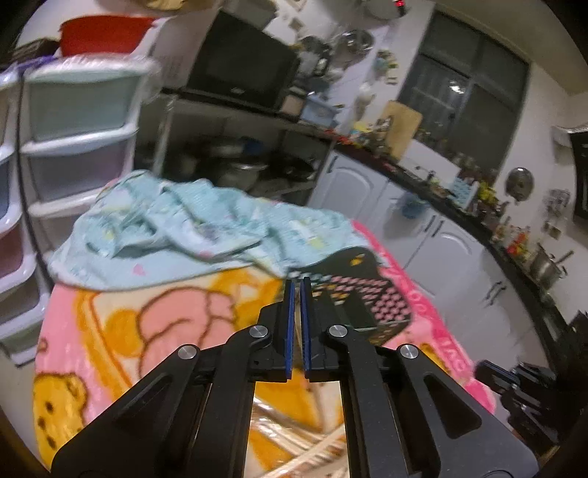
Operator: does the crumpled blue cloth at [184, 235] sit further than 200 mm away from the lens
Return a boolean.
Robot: True
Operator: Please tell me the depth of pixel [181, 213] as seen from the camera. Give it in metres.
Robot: 0.391 m.
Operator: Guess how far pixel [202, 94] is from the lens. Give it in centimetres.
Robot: 50.3 cm.
